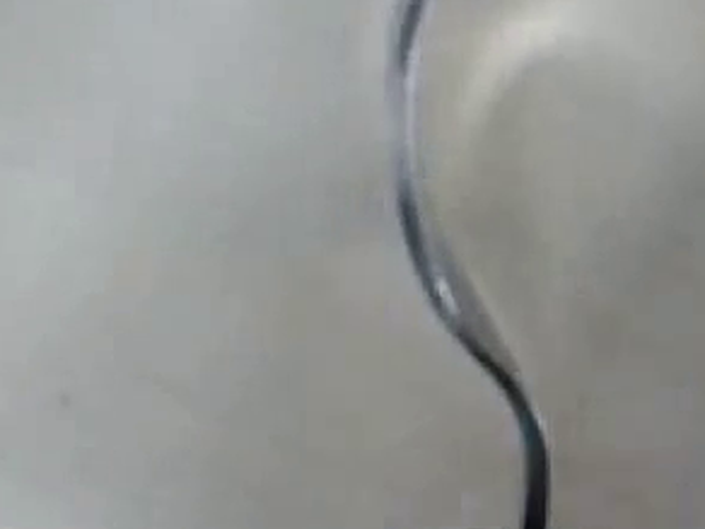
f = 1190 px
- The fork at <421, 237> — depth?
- about 123 mm
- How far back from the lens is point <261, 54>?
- about 119 mm
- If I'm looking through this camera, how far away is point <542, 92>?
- about 116 mm
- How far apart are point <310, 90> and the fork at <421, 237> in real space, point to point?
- about 18 mm
